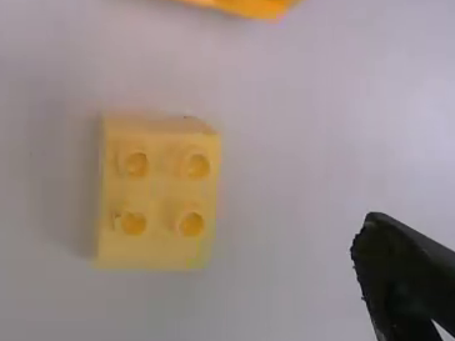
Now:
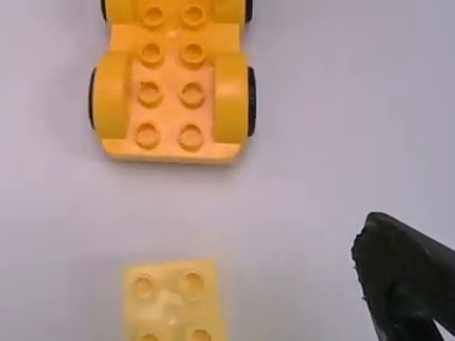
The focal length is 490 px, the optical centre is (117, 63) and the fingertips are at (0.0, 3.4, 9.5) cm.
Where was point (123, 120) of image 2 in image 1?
out of view
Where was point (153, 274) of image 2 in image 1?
[150, 147]
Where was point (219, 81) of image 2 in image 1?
out of view
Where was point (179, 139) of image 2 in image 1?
out of view
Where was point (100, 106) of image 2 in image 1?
out of view
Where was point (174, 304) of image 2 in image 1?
[169, 183]
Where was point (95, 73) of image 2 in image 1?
out of view
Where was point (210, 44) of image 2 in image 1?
out of view
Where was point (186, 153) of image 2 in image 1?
[218, 0]
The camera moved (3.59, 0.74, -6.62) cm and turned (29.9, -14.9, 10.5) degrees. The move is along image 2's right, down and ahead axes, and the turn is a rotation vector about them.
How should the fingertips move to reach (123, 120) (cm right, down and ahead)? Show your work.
Match in image 1: out of view, so can't triangulate
Depth by eye ≈ 17.6 cm
Right of the camera = (x - centre x) * depth / focal length = (123 - 117) * 17.6 / 490 = 0.2 cm
Down from the camera = (y - centre y) * depth / focal length = (120 - 63) * 17.6 / 490 = 2.0 cm
From the fingertips = (right, down, depth) - fingertips = (0.2, 2.0, 17.6) - (0.0, 3.4, 9.5) = (0.2, -1.4, 8.1) cm
Between the fingers? no
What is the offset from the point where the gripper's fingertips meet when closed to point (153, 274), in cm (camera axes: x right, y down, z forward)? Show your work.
Match in image 1: (150, 147)
Lens distortion: small
Without the rotation = (150, 147) rotated by (-29.9, 14.9, -10.5) degrees = (366, 461)
Disparity in x = 366 - 153 = 213 px
Pixels from centre = 366 - 117 = 249 px
Depth = (focal length * move right - pixels from centre * move ahead) / disparity = (490 * 3.59 - 249 * (-6.62)) / 213 = (1759.1 - (-1648.38)) / 213 = 3407.48 / 213 = 16.0 cm
Right of the camera = (x - centre x) * depth / focal length = (153 - 117) * 16.0 / 490 = 1.2 cm
Down from the camera = (y - centre y) * depth / focal length = (274 - 63) * 16.0 / 490 = 6.9 cm
From the fingertips = (right, down, depth) - fingertips = (1.2, 6.9, 16.0) - (0.0, 3.4, 9.5) = (1.2, 3.5, 6.5) cm
Between the fingers? no
